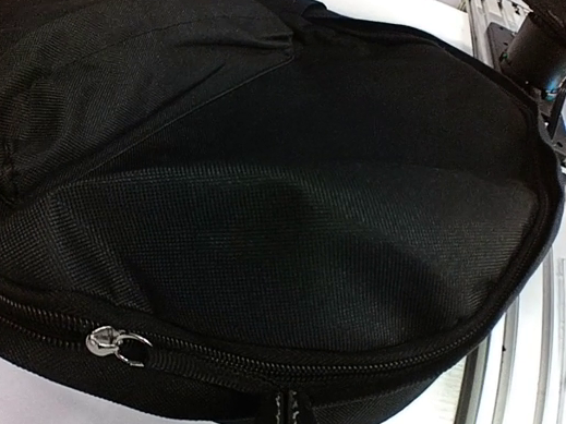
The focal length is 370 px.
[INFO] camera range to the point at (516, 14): 39.8 centimeters.
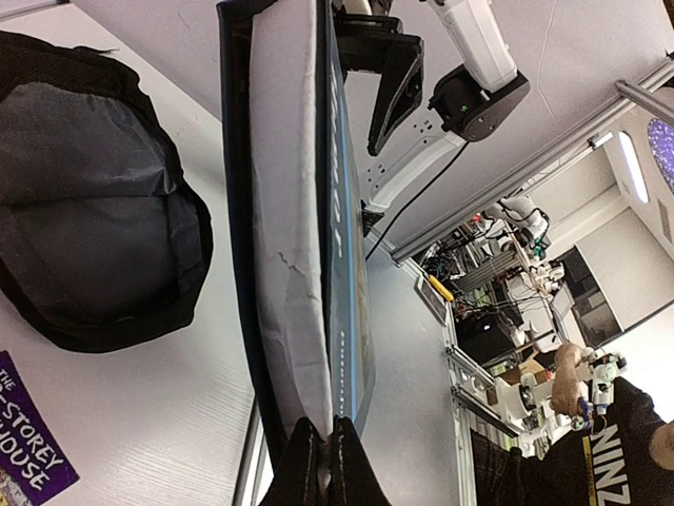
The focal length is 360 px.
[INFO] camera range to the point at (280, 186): 8.0 centimeters.
